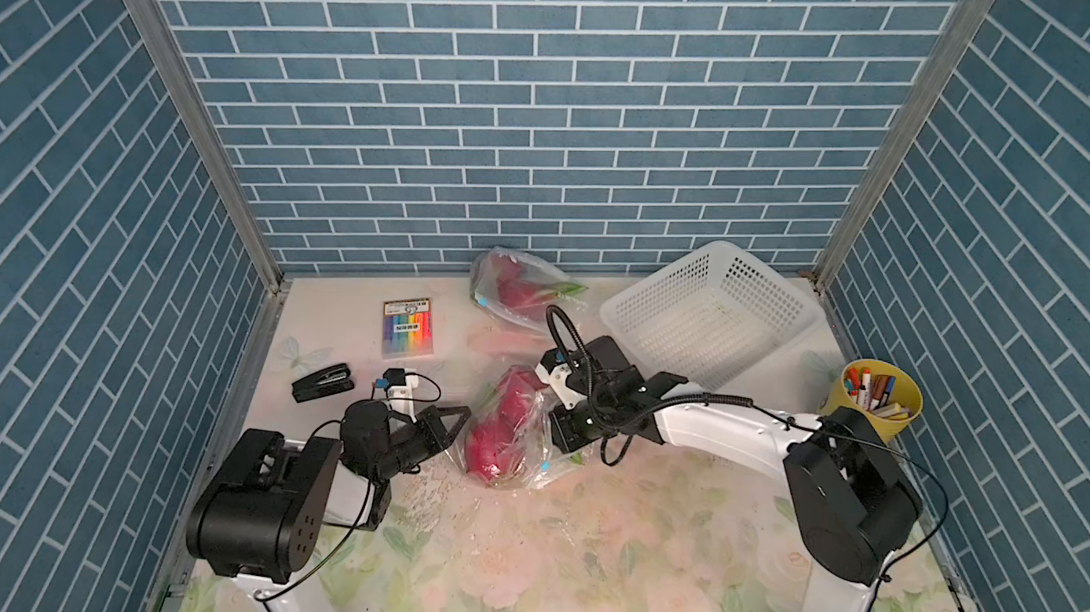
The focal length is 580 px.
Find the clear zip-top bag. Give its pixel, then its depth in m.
(510, 440), 0.823 m
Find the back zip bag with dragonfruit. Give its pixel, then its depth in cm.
(510, 284), 107.0 cm
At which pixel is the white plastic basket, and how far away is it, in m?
(711, 314), 1.171 m
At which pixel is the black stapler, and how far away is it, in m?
(334, 380), 1.043 m
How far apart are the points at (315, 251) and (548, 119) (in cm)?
57.5
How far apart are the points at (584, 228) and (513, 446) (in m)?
0.53
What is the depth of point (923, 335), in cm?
96.9
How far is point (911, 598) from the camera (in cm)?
83.3
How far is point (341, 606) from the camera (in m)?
0.82
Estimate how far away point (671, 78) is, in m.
0.94
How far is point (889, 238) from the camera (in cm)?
106.9
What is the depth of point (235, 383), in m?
1.12
